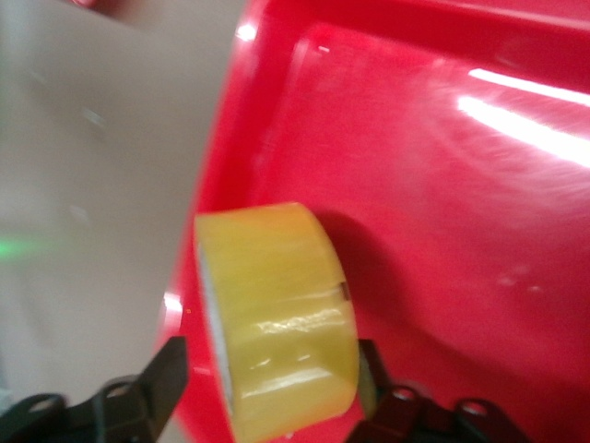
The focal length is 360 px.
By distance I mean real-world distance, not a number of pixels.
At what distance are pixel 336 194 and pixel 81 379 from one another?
50.1 centimetres

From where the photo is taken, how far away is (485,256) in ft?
0.531

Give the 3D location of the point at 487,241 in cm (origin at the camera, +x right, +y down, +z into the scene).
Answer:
(8.6, 0.8, 16.1)

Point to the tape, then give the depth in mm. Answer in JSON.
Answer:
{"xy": [277, 323], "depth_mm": 120}

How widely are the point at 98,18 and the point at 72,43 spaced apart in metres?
0.076

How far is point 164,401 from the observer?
128 mm

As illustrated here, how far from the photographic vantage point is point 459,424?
98 millimetres

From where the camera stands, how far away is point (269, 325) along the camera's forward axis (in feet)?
0.392

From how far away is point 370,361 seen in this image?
5.18 inches

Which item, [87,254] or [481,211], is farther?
[87,254]

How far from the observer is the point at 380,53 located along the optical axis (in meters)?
0.186

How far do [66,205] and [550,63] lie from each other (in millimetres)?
543

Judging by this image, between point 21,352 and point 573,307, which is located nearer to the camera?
point 573,307

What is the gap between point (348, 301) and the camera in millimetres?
132

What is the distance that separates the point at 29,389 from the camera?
0.675 m

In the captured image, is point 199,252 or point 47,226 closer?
point 199,252

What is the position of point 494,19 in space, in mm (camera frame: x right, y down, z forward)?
(74, -76, 133)

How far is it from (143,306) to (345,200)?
0.272 m
